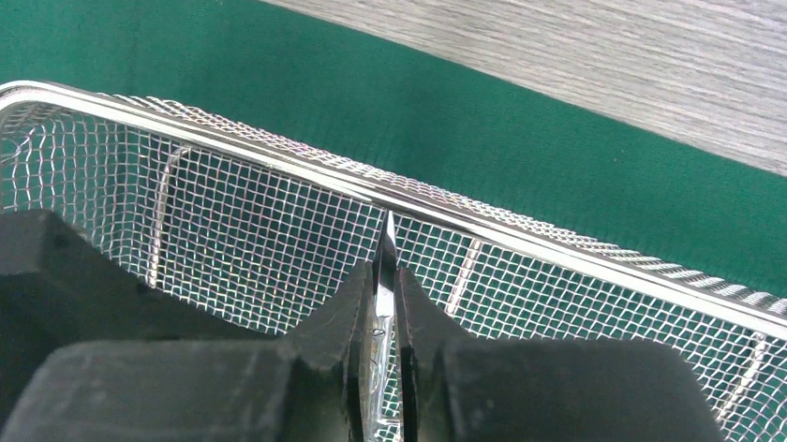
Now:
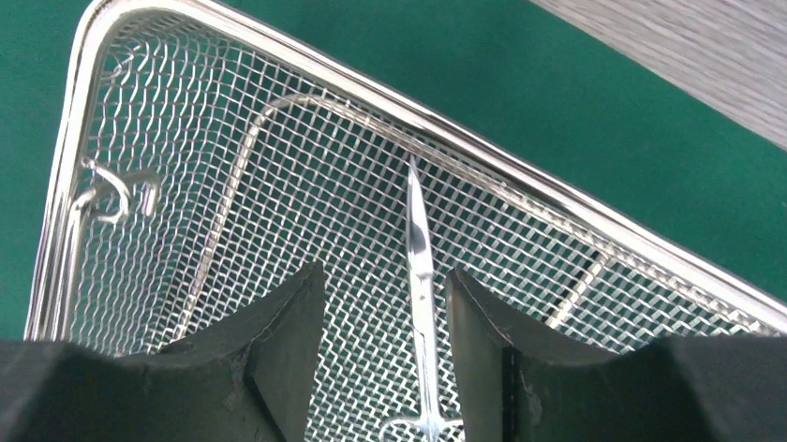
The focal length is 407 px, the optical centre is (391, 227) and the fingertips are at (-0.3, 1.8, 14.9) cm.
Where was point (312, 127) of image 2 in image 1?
[211, 167]
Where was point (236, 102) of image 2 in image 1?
[145, 157]
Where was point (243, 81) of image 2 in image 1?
[146, 138]
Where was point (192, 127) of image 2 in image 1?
[110, 184]
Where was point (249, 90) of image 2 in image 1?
[153, 145]
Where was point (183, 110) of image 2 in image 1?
[95, 171]
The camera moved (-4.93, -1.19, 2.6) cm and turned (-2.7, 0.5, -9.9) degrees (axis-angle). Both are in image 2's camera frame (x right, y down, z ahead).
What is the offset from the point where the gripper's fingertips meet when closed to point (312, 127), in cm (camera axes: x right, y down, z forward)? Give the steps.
Same point in image 1: (211, 167)
Lens distortion: small
Corrected for the turn = (211, 167) rotated by (2.7, -0.5, 9.9) degrees = (220, 116)
Shift in x = 220 − 312 = -92 px
Pixels from centre = 220 − 391 = -171 px
Depth = (focal length × move right − pixels from centre × move ahead) ÷ shift = (407 × (-4.93) − (-171) × 2.6) ÷ (-92) = (-2006.51 − (-444.6)) ÷ (-92) = -1561.91 ÷ (-92) = 17.0 cm
Right of the camera = (x − centre x) × depth ÷ focal length = (312 − 391) × 17.0 ÷ 407 = -3.3 cm
Down from the camera = (y − centre y) × depth ÷ focal length = (127 − 227) × 17.0 ÷ 407 = -4.2 cm
From the fingertips = (right, down, depth) − fingertips = (-3.3, -4.2, 17.0) − (-0.3, 1.8, 14.9) = (-3.0, -6.0, 2.1) cm
Would closing now pinch that exact spot? no
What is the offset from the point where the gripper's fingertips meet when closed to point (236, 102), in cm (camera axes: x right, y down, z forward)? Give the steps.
Same point in image 1: (145, 157)
Lens distortion: small
Corrected for the turn = (145, 157) rotated by (2.7, -0.5, 9.9) degrees = (155, 94)
Shift in x = 155 − 236 = -81 px
Pixels from centre = 155 − 391 = -236 px
Depth = (focal length × move right − pixels from centre × move ahead) ÷ shift = (407 × (-4.93) − (-236) × 2.6) ÷ (-81) = (-2006.51 − (-613.6)) ÷ (-81) = -1392.91 ÷ (-81) = 17.2 cm
Right of the camera = (x − centre x) × depth ÷ focal length = (236 − 391) × 17.2 ÷ 407 = -6.6 cm
Down from the camera = (y − centre y) × depth ÷ focal length = (102 − 227) × 17.2 ÷ 407 = -5.3 cm
From the fingertips = (right, down, depth) − fingertips = (-6.6, -5.3, 17.2) − (-0.3, 1.8, 14.9) = (-6.3, -7.1, 2.3) cm
Would closing now pinch that exact spot? no
